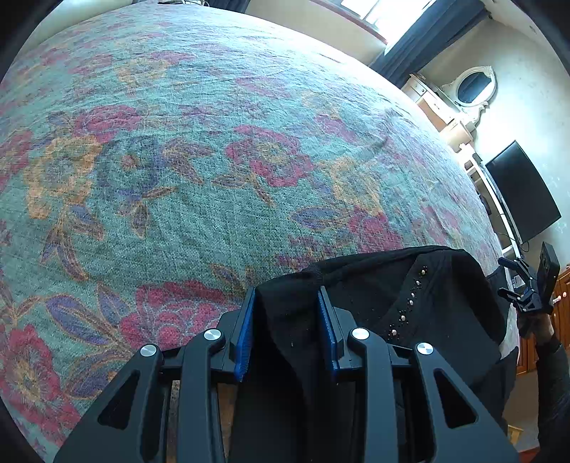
depth of the pants at (x=409, y=295) = 6.2 in
Euclidean the pants at (x=409, y=295)–point (x=362, y=262) = 2.2 in
point (x=453, y=197) camera depth = 16.3 in
point (x=155, y=333) distance from viewpoint = 3.3 in
point (x=176, y=294) range from camera = 3.8 in
point (x=362, y=262) camera depth = 6.0 in
camera range to point (x=321, y=169) = 7.4 in
